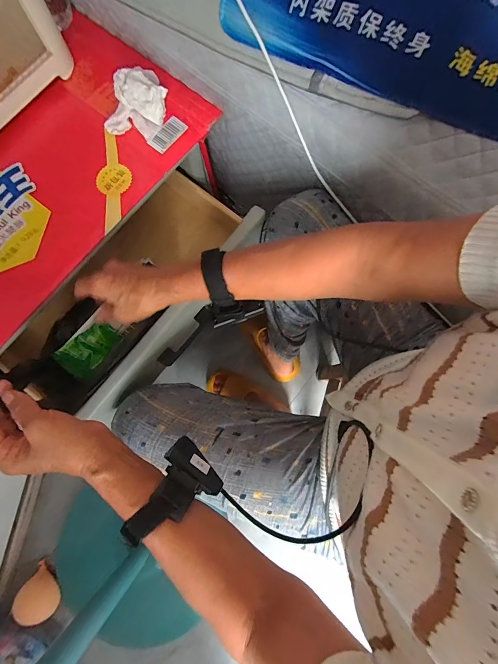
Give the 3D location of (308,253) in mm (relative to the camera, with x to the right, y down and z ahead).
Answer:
(57, -76, 315)

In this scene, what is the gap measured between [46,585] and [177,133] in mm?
970

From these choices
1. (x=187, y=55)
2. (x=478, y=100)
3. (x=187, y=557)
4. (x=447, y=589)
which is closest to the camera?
(x=447, y=589)

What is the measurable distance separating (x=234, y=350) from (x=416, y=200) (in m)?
0.579

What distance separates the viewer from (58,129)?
0.490 m

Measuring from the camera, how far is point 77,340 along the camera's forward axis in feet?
1.466

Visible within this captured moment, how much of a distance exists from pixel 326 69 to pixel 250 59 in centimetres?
9.3

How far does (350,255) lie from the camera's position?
11.75 inches

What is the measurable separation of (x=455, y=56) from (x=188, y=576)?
0.565 meters

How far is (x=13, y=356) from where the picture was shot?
0.497 meters

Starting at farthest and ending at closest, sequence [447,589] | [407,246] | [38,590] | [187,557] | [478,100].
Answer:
[38,590] > [478,100] > [187,557] > [407,246] > [447,589]

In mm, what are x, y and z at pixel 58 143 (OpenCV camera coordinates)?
(-281, -278, 484)

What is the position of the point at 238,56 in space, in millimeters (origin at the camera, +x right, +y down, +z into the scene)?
(-12, -334, 398)

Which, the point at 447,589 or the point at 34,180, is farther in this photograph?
the point at 34,180

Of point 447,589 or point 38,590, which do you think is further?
point 38,590

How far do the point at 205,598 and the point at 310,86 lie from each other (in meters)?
0.536

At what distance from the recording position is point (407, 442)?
0.786 ft

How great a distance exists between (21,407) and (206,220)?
1.369 feet

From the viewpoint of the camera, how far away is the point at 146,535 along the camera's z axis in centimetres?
29.7

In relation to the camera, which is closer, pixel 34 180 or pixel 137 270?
pixel 137 270

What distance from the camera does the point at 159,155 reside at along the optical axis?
1.581 feet

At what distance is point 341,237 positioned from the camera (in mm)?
304

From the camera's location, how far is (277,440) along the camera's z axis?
46.2cm
